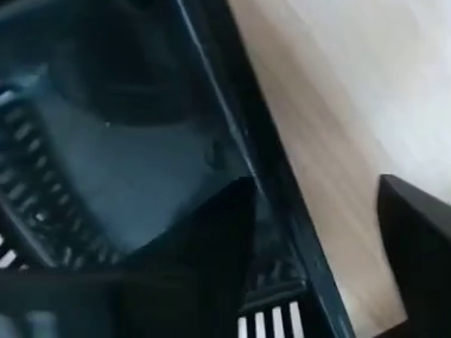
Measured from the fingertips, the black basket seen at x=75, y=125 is 3.1 in away.
